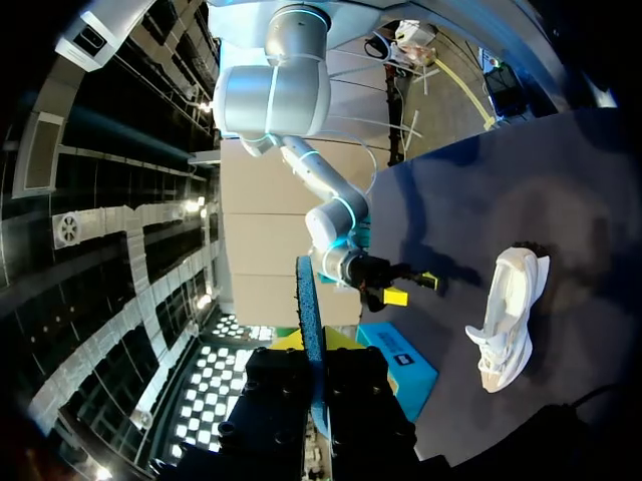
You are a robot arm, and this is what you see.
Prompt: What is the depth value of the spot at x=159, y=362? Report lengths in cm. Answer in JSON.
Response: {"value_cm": 399.1}

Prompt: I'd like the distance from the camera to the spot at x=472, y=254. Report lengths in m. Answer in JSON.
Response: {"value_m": 0.409}

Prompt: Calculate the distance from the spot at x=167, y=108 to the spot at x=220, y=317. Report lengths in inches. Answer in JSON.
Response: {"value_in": 301.2}

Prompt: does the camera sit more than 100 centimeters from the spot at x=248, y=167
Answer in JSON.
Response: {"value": true}

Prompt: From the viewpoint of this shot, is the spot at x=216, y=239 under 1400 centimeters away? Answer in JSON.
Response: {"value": true}

